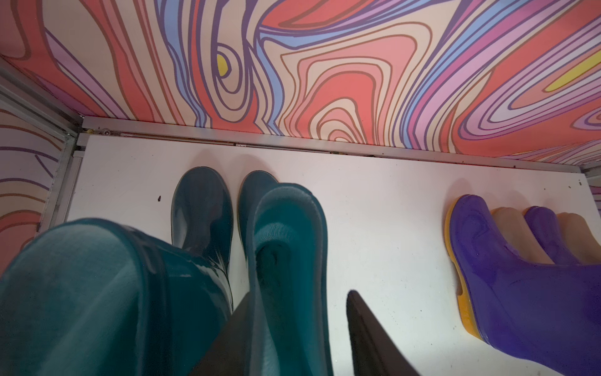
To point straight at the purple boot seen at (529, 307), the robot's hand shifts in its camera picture down.
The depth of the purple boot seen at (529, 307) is thirty centimetres.
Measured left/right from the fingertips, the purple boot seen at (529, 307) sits thirty-two centimetres right.
